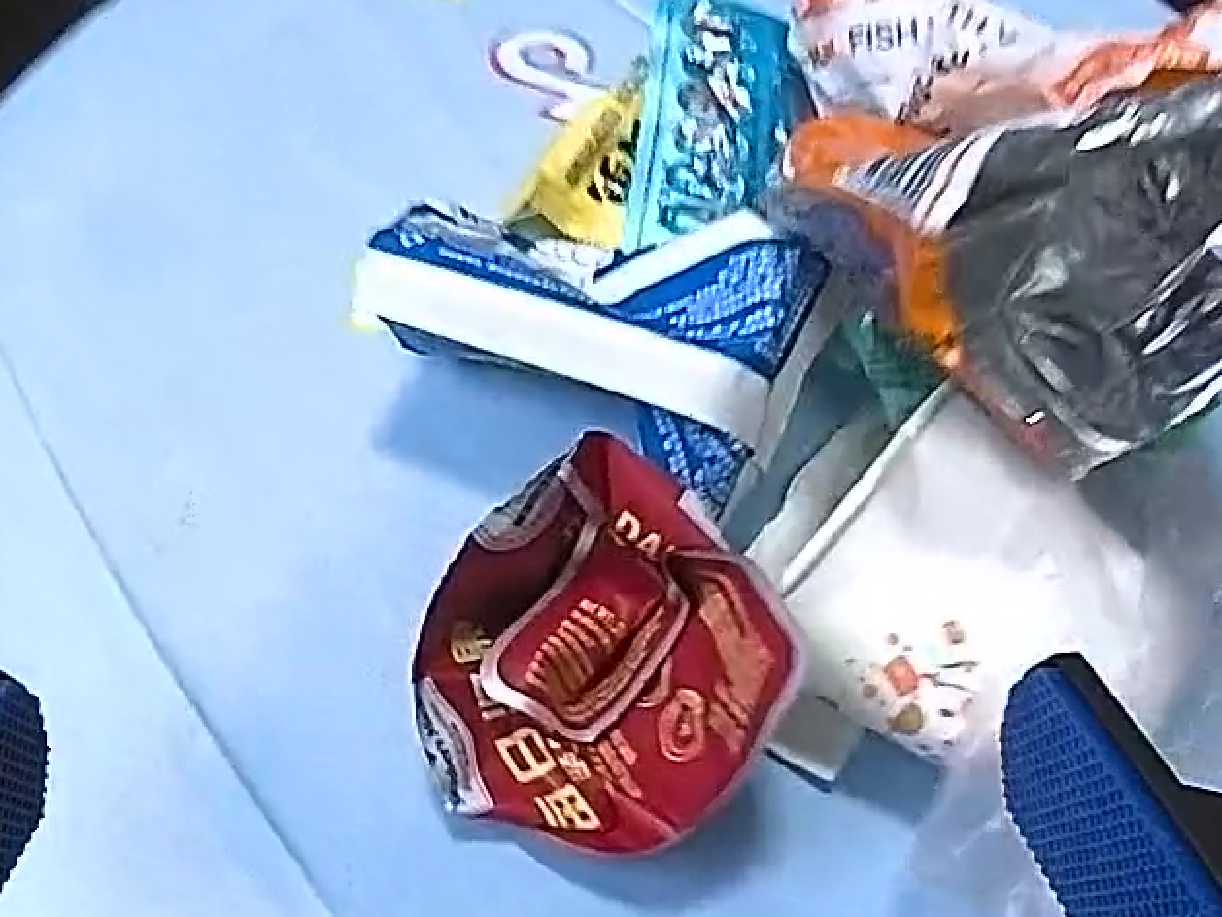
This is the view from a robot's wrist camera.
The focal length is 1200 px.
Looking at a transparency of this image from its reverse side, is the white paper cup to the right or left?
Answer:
left
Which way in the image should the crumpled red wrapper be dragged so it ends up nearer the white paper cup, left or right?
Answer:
right
